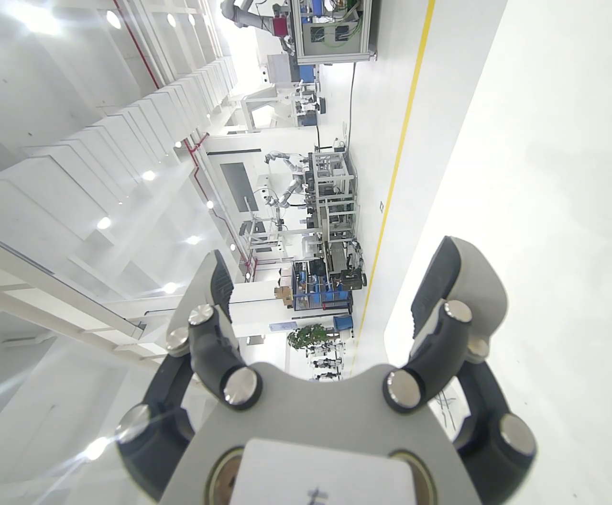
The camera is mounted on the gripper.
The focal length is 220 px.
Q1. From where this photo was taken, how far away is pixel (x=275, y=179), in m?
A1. 5.520 m

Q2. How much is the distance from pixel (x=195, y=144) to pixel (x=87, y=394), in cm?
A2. 542.1 cm

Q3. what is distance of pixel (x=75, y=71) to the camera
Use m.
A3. 2.882 m

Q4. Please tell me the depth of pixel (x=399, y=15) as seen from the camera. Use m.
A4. 1.769 m

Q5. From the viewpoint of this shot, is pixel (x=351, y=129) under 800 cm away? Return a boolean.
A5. true

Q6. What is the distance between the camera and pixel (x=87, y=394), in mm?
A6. 4062 mm

